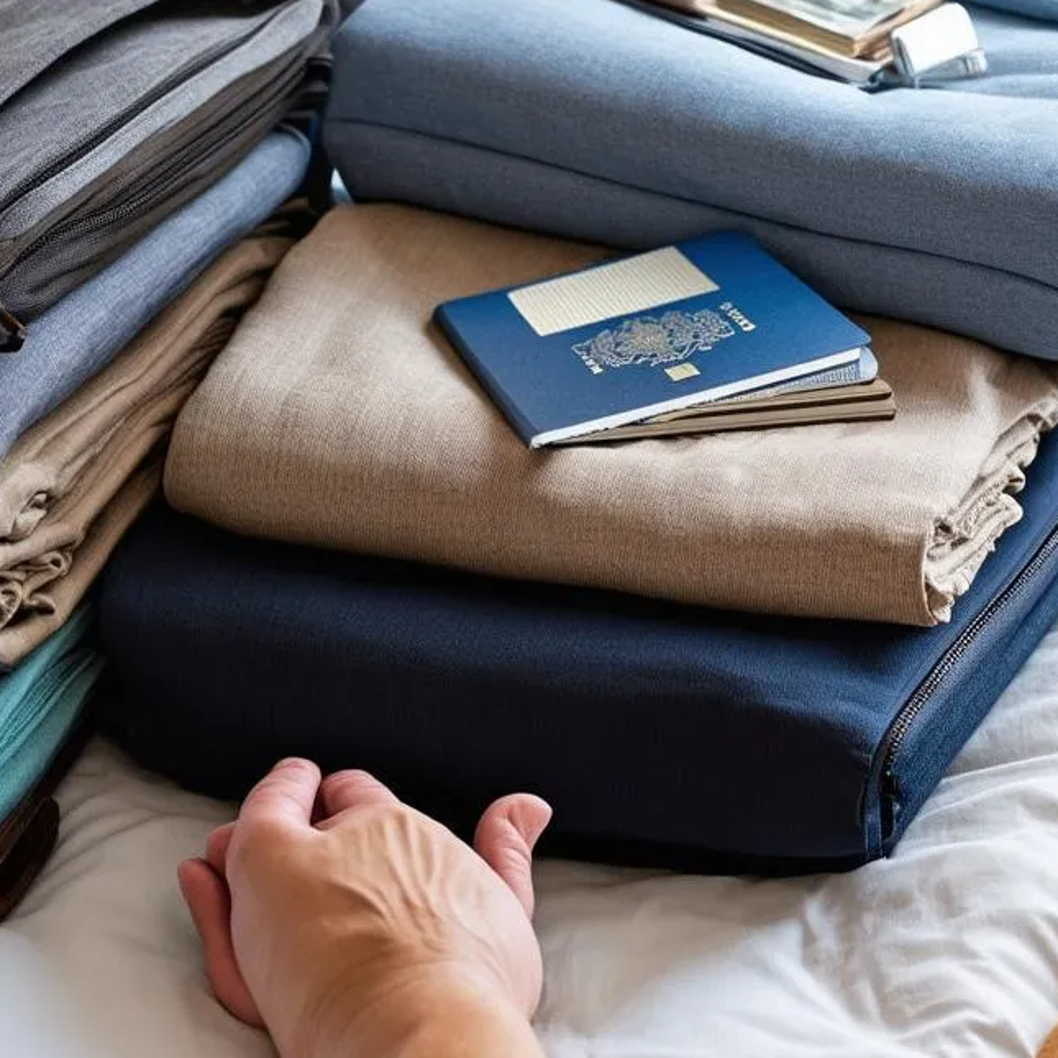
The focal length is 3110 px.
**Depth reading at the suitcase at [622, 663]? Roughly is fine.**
About 108 cm.

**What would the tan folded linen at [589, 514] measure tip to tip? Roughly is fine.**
Roughly 30 cm.

